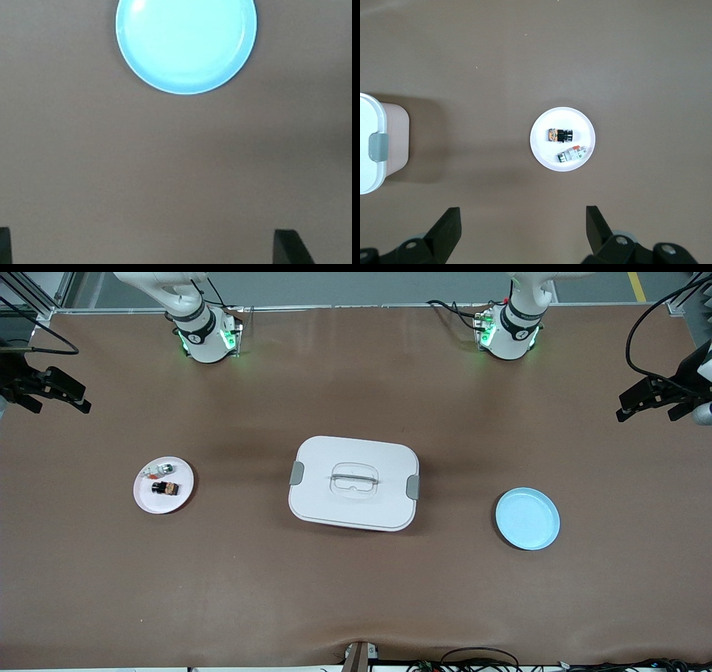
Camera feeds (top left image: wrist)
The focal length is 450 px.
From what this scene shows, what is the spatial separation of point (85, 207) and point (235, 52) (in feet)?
1.006

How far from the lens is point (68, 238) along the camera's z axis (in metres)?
0.663

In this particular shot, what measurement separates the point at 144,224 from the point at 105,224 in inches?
2.29

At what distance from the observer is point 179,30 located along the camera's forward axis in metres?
0.589

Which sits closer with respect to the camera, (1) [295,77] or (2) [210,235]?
(1) [295,77]

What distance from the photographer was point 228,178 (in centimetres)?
64.4

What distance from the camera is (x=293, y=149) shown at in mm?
635

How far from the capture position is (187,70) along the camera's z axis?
0.602 metres

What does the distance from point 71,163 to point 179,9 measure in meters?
0.263

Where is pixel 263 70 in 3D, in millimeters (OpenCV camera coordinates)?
(120, -85, 609)

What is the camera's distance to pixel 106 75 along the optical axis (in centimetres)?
60.8

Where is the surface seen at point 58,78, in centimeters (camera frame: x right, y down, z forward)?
(-16.2, -7.4, 60.8)

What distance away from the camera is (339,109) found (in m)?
0.623

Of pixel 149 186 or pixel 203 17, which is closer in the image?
pixel 203 17

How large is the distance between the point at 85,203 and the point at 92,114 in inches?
5.19

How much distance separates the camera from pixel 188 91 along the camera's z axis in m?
0.599

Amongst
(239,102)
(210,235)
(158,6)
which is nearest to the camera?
(158,6)

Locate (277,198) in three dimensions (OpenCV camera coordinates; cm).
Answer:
(14.6, 9.3, 65.1)

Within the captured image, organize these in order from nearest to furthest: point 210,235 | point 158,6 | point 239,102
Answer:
point 158,6 < point 239,102 < point 210,235

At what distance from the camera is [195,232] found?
0.662m

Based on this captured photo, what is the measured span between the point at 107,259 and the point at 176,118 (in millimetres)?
234

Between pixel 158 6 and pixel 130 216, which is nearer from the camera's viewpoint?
pixel 158 6

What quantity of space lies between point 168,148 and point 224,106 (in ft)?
0.324
